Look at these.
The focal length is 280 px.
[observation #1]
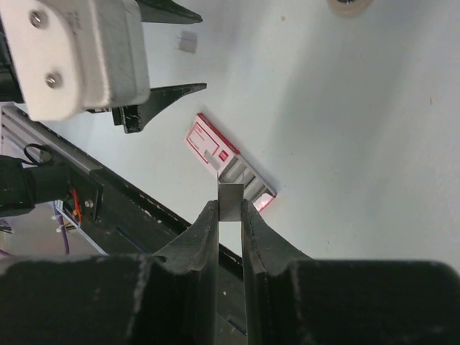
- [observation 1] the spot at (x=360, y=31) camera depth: 22.0 cm
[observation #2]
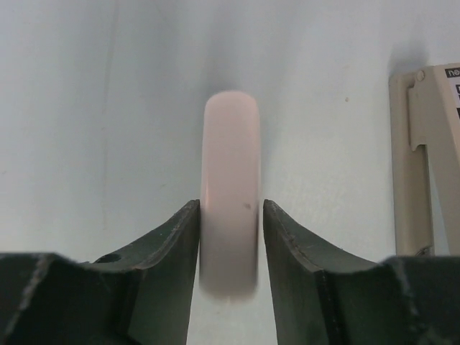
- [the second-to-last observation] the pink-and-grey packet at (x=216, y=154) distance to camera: 30.6 cm
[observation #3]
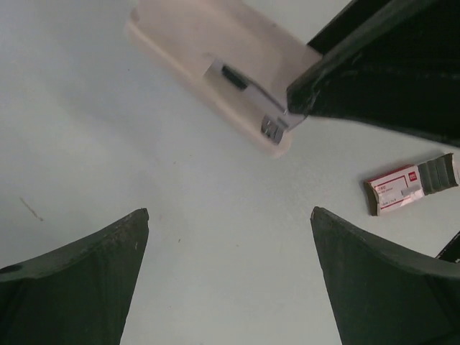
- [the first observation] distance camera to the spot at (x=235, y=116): 29.7 cm
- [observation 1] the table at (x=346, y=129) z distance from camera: 23.6 cm
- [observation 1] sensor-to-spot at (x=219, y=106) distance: 30.7 cm
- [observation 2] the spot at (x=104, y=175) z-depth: 18.1 cm
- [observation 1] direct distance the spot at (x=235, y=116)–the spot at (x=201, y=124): 4.3 cm
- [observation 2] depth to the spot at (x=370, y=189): 19.3 cm
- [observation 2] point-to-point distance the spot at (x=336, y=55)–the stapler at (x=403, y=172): 9.0 cm
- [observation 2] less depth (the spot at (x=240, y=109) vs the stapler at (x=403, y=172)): the spot at (x=240, y=109)
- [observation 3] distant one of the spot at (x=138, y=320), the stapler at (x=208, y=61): the spot at (x=138, y=320)
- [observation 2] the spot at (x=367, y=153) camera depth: 19.0 cm
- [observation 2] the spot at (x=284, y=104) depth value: 18.4 cm
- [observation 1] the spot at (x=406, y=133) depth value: 21.2 cm
